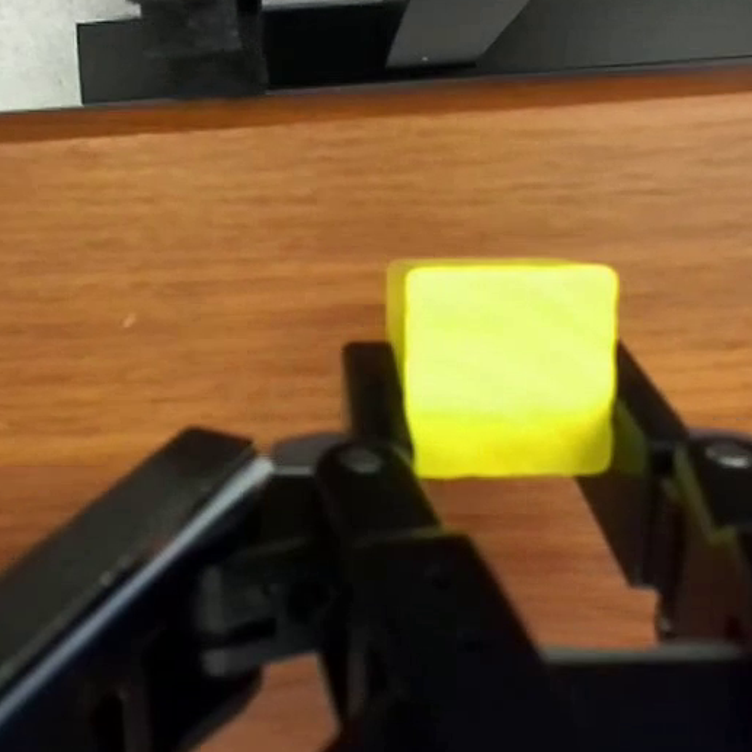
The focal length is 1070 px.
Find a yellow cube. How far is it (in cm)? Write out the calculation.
Pixel: (501, 323)
Edges: (502, 261), (502, 476)
Size in the image = 476 − 261 = 215 px
Real size ≈ 3.2 cm
Depth = focal length × real size ÷ size in the image = 1070 × 3.2 ÷ 215 = 15.9 cm
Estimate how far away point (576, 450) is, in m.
0.157
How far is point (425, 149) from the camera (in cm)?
21.5
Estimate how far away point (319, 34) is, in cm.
89.2
